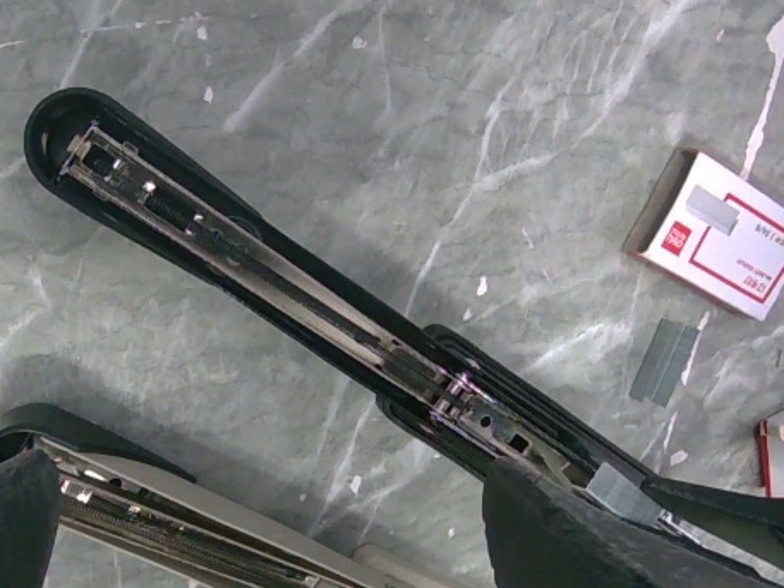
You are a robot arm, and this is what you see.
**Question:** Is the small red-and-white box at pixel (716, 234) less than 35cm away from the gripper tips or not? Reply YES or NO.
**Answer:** YES

